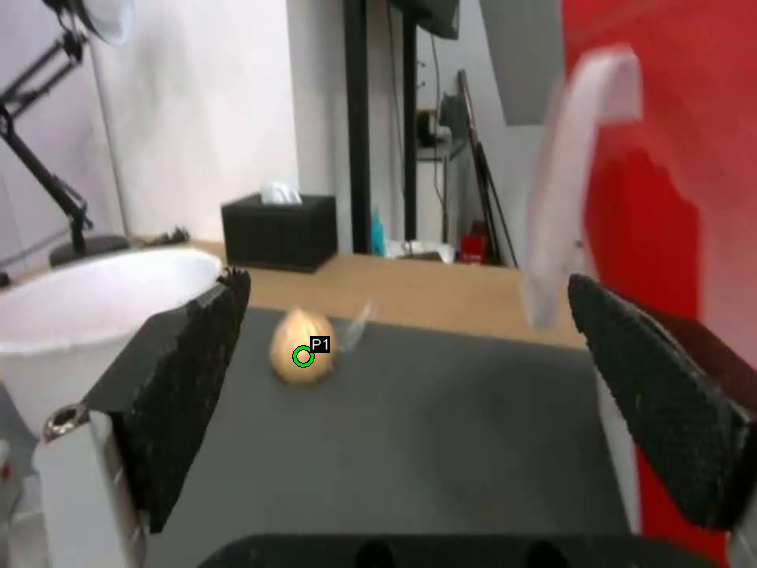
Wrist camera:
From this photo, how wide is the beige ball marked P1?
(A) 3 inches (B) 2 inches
(A) 3 inches
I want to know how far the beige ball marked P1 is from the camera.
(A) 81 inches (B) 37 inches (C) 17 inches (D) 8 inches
(C) 17 inches
